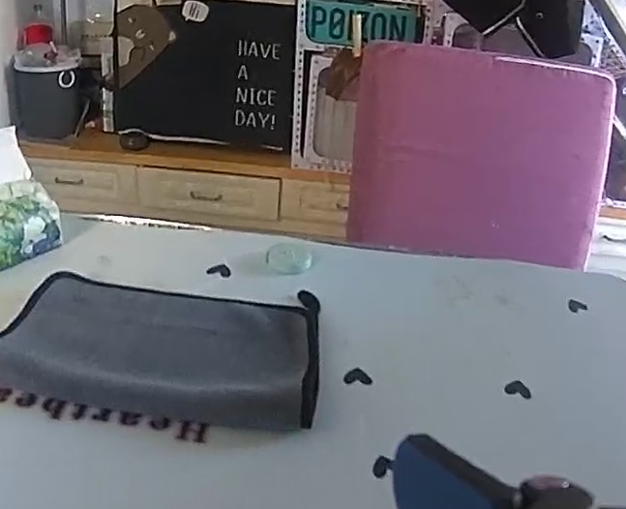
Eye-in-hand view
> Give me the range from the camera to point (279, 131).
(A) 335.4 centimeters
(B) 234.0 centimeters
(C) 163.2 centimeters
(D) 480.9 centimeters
B
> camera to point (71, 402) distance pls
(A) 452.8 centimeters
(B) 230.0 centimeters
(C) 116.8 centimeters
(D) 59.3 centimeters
D
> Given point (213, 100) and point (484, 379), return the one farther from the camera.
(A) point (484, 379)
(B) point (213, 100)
B
